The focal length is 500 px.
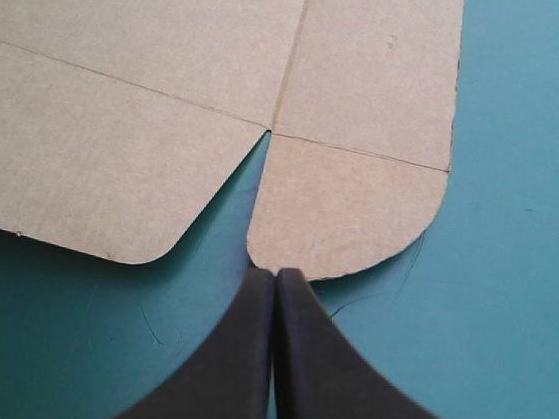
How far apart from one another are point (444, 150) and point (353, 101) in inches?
2.18

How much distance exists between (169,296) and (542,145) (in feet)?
0.708

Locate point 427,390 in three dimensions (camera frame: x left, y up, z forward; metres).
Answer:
(-0.064, -0.078, 0.225)

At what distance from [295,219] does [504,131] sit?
0.133m

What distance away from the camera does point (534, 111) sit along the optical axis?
288mm

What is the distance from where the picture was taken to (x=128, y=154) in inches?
10.12

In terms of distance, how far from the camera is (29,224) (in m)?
0.239

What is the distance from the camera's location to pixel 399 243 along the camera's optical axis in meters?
0.243

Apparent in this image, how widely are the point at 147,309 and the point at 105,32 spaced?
16.5 cm

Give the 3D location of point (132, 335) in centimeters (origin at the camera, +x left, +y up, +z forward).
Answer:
(6.6, -5.6, 22.7)

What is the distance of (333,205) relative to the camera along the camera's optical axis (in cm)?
24.9

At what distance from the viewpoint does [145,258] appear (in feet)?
0.778

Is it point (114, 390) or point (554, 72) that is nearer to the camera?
point (114, 390)

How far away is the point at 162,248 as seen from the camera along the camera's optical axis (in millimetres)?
239

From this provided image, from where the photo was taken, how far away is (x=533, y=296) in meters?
0.244

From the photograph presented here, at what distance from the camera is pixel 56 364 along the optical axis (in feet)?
0.718

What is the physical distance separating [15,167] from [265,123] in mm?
130

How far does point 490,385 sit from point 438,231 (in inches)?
2.82

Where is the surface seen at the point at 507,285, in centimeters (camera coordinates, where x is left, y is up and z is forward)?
(-10.9, -3.6, 24.6)
